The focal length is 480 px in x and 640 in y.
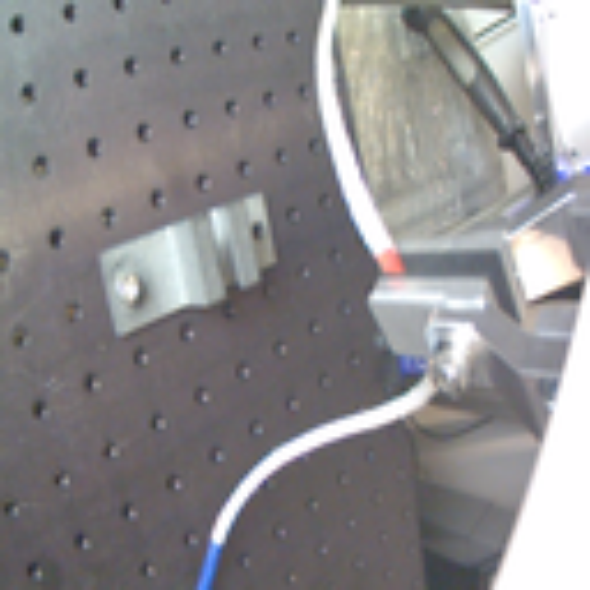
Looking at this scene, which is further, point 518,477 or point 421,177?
point 518,477

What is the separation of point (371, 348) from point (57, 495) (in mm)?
195

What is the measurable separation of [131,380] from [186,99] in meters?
0.105

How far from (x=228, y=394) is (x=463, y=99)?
0.497 m

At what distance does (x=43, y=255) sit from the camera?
18.8 centimetres

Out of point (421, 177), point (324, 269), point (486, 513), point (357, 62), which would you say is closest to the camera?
point (324, 269)

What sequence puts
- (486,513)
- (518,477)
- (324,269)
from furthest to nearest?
1. (518,477)
2. (486,513)
3. (324,269)

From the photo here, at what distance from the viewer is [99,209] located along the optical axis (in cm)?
20.2

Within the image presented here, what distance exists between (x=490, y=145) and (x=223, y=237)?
1.755 feet

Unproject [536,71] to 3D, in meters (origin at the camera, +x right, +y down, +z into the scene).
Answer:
(0.287, -0.195, 0.496)

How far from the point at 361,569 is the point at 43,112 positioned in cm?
27.5

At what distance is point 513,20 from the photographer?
2.725 ft

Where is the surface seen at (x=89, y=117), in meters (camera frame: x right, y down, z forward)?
(-0.090, -0.059, 0.198)

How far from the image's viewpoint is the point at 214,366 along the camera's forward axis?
23.7 centimetres

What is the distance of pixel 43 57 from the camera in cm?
18.5

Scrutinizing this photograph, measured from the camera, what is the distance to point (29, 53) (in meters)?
0.181

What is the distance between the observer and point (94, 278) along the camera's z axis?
201mm

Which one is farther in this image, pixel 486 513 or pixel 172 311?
pixel 486 513

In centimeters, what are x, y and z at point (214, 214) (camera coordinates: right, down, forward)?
(-3.7, -2.9, 23.2)

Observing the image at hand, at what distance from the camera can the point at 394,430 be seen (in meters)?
0.317

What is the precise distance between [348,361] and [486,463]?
97.6 cm

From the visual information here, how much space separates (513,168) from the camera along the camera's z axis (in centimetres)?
81.4

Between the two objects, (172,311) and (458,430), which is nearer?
(172,311)
